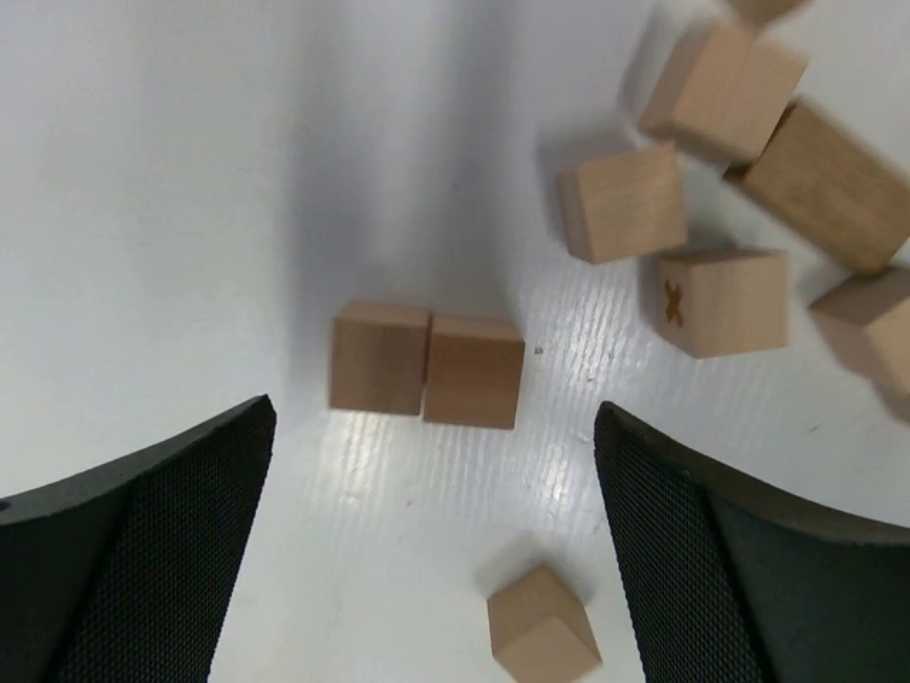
Where should a robot be, left or right of the cross, to push it away from the side edge of the picture it's nearest?
a. left b. right
b
If a tool sits on the left side of the cross in the camera's view and pushes it sideways, will the cross move away from the gripper?
a. yes b. no
a
